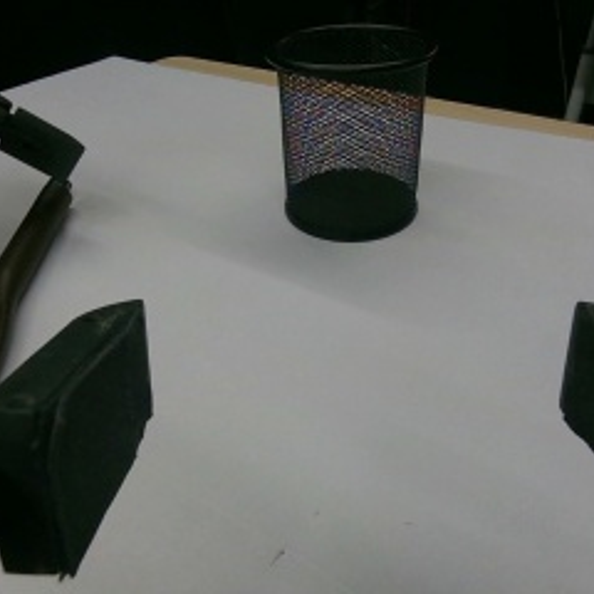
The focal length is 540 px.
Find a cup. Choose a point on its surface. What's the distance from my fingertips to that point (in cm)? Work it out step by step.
Where the fingertips would meet: at (350, 327), depth ~ 11.2 cm
Cup: at (350, 68), depth ~ 24.6 cm
Forward = object depth - fingertip depth = 24.6 - 11.2 = 13.4 cm
Right of the fingertips ~ 1.1 cm
Down from the fingertips ~ -11.1 cm
Distance = sqrt(forward**2 + right**2 + down**2) = sqrt(13.4**2 + 1.1**2 + (-11.1)**2) = 17.4 cm
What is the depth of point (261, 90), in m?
0.53
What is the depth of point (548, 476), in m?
0.19
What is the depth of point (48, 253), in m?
0.31
